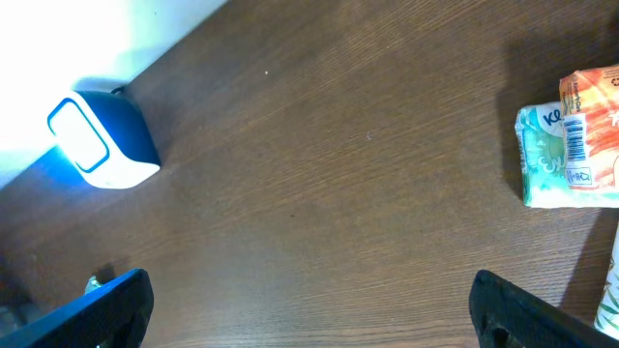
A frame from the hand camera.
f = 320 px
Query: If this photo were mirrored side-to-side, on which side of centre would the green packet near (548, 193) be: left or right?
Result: left
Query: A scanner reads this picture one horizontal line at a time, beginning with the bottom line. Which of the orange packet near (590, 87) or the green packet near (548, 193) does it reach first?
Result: the green packet
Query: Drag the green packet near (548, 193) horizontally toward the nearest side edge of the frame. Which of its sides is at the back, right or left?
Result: left
